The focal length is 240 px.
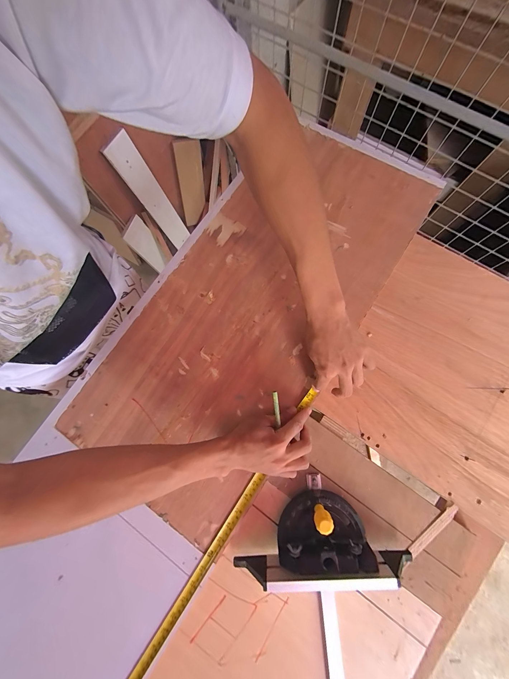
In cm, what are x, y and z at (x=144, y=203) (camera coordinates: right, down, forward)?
(-46.7, -58.2, 102.5)

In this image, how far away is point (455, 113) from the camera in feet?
1.84

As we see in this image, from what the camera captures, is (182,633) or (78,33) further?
(182,633)

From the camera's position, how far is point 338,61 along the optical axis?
0.61m

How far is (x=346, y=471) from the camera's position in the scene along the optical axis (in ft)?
1.38

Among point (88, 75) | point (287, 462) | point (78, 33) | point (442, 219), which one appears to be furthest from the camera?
point (442, 219)

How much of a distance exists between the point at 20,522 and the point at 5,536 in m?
0.02

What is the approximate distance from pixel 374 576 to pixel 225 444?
276mm

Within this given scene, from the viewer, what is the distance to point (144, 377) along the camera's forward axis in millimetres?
460

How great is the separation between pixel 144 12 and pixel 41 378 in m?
0.56

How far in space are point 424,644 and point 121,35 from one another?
2.626 ft

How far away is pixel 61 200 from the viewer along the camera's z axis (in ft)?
0.83

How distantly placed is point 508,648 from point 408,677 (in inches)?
58.02

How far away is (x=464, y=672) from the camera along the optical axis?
109.3cm

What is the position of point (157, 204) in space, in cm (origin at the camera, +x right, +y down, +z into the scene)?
(-43.0, -59.8, 106.2)

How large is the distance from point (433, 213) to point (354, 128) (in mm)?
372

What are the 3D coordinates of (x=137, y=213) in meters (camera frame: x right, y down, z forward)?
(-0.509, -0.549, 1.045)

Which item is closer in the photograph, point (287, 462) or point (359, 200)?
point (287, 462)

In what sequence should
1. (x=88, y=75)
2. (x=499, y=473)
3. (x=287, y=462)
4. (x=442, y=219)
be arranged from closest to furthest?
(x=88, y=75), (x=287, y=462), (x=499, y=473), (x=442, y=219)

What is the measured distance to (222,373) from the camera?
45.5 cm

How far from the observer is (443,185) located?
520 mm

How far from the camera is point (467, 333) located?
470mm

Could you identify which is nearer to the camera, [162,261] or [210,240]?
[210,240]
